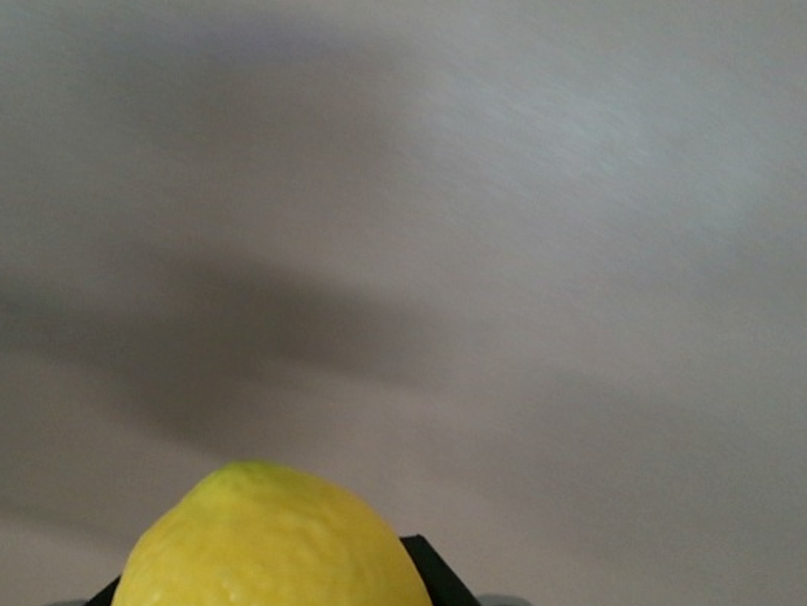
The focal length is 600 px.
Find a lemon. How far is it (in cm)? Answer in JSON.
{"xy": [271, 588], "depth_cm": 9.4}
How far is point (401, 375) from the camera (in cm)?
24.4
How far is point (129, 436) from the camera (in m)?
0.263
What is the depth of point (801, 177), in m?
0.208
